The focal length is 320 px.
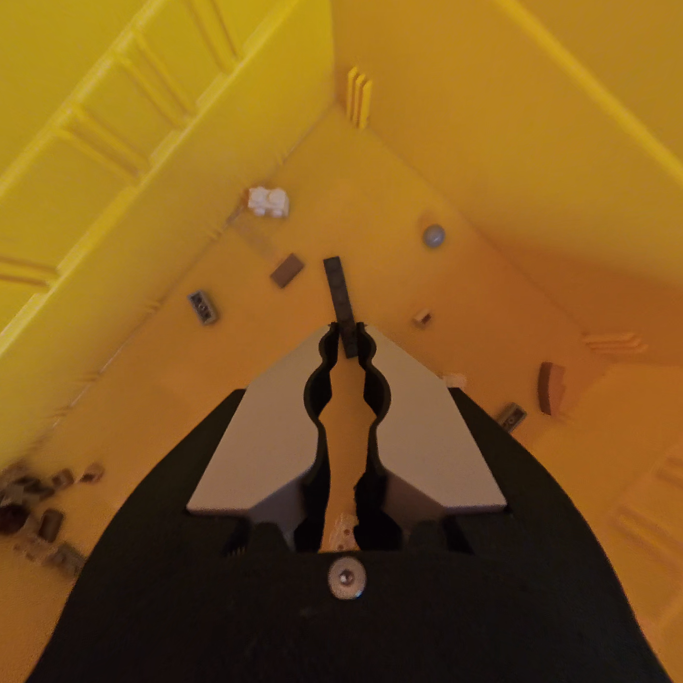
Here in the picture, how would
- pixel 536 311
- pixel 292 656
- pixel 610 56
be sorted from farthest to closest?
pixel 536 311
pixel 610 56
pixel 292 656

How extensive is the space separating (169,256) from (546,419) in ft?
0.627

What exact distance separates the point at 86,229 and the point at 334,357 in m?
0.091

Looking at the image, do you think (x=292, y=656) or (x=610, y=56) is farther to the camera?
(x=610, y=56)

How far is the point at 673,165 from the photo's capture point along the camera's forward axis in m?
0.075

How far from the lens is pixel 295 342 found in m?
0.158

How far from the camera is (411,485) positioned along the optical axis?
0.216ft

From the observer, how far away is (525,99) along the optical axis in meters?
0.087

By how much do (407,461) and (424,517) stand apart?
0.012 meters

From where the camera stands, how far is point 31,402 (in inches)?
5.46

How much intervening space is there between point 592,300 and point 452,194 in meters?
0.074

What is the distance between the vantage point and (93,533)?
163 mm

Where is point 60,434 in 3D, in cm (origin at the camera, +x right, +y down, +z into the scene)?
(-13.8, 4.7, 16.2)

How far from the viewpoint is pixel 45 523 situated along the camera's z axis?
16.1cm

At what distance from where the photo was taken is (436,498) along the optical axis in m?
0.063

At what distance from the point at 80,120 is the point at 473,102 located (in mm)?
107

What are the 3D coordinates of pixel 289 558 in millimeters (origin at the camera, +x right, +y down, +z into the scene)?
(-8, 36, 51)

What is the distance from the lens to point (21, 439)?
0.150 meters

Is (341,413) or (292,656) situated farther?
(341,413)

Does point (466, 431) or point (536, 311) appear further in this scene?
point (536, 311)

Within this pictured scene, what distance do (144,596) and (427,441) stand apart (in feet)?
0.200

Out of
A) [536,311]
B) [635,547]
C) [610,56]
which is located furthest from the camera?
[536,311]

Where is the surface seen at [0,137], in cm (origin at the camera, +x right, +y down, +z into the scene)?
(-7.3, -4.4, 7.4)
